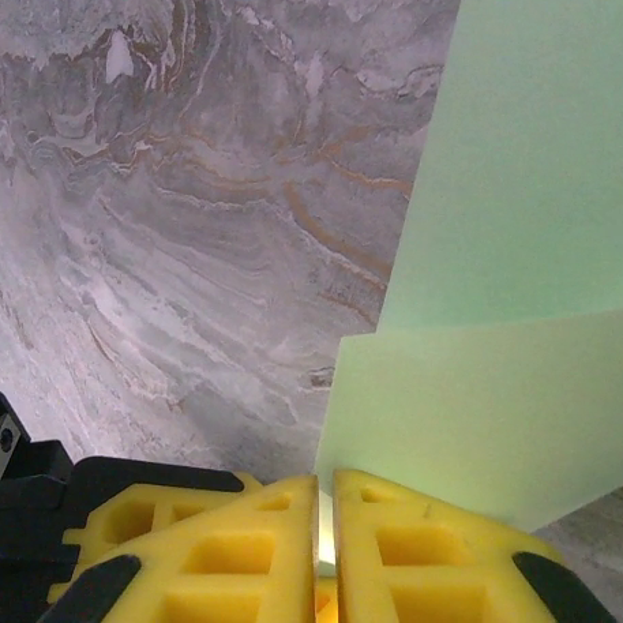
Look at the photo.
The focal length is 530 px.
- pre-approach fingertip alignment for the paper at (562, 344): right: 0.04 meters / up: 0.03 meters
- the paper at (562, 344) distance from viewpoint: 0.09 meters
